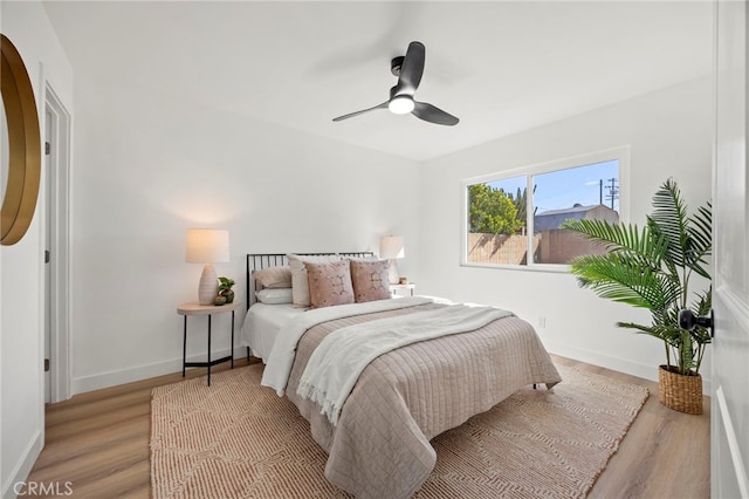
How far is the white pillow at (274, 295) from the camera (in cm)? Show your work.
Opposite edges: (256, 297), (292, 296)
True span ≈ 35.3 cm
Span in pixels = √((292 − 256)² + (297 − 296)²) = 36 px
Focal length ≈ 320 px
Distance = focal length × true span / span in pixels = 320 × 35.3 / 36 = 313.8 cm
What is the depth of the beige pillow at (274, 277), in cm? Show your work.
Opposite edges: (252, 276), (291, 274)
True span ≈ 38.7 cm
Span in pixels = √((291 − 252)² + (276 − 274)²) = 39 px
Distance = focal length × true span / span in pixels = 320 × 38.7 / 39 = 317.5 cm
